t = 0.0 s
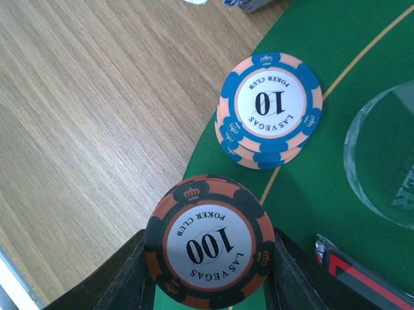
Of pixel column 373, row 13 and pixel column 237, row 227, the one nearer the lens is pixel column 237, row 227.
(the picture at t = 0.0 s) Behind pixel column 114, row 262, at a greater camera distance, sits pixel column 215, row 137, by forty-four millimetres.
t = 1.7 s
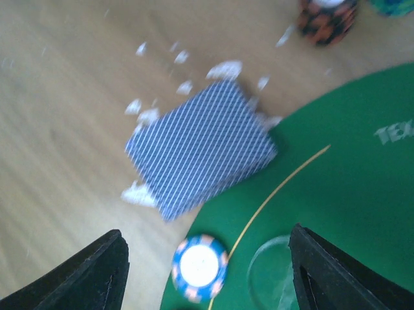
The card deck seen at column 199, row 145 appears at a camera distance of one hundred seventy-eight millimetres.
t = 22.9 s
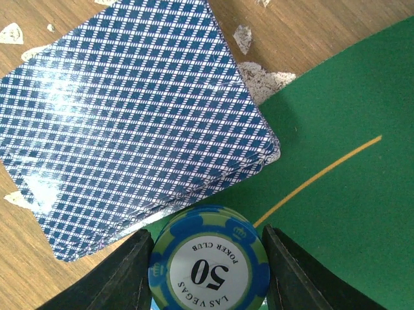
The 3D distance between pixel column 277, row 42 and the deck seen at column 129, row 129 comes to sixty-six millimetres.
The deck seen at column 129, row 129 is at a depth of eighty-four millimetres.
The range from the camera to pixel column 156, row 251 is eighty-three millimetres.
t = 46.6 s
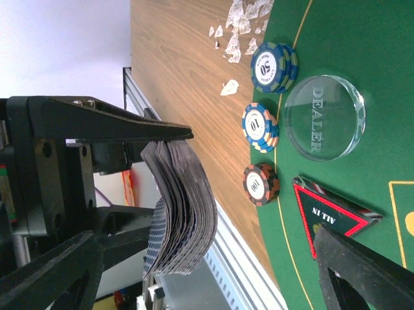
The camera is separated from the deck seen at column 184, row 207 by one hundred six millimetres.
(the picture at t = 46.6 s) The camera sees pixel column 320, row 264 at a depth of eighty-eight millimetres.
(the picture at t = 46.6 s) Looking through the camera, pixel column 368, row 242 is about one hundred sixty-five millimetres away.
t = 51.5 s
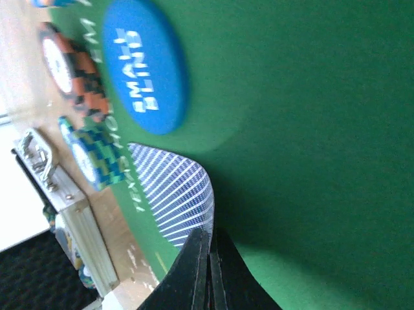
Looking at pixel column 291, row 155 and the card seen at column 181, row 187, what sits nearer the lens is pixel column 291, row 155.
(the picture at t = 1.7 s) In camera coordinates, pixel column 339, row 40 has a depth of one hundred ninety-seven millimetres.
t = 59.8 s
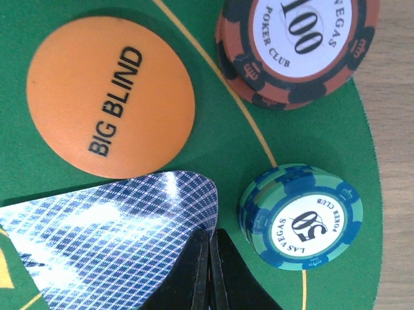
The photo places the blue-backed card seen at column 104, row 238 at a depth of ninety-nine millimetres.
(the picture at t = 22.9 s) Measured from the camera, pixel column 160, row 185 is eighty-four millimetres away.
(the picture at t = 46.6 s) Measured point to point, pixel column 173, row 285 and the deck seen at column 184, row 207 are six hundred seven millimetres apart.
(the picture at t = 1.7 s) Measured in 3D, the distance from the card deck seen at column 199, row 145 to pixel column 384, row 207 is one hundred forty millimetres.
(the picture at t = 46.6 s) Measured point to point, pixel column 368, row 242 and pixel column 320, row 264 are one hundred four millimetres apart.
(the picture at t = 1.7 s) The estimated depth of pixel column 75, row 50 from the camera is two hundred twenty-four millimetres.
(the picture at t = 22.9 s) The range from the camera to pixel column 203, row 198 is eighty-eight millimetres.
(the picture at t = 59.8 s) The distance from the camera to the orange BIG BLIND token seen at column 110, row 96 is seventy-four millimetres.
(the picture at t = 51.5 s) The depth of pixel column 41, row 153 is three hundred forty-one millimetres.
